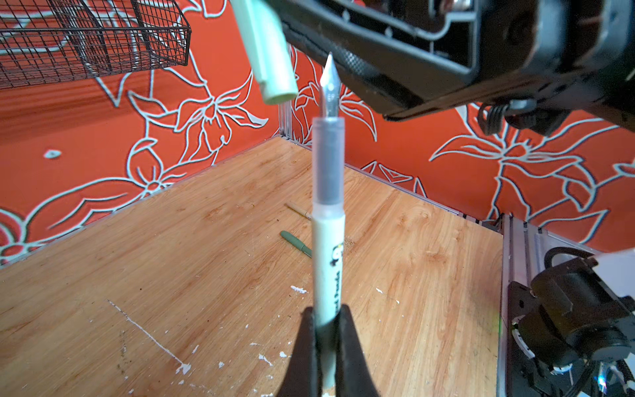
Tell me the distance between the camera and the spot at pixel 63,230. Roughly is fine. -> 44 cm
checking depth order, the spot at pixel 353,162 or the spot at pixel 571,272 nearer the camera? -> the spot at pixel 571,272
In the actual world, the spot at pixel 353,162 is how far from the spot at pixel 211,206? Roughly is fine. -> 46 cm
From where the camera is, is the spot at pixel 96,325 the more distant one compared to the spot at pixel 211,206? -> nope
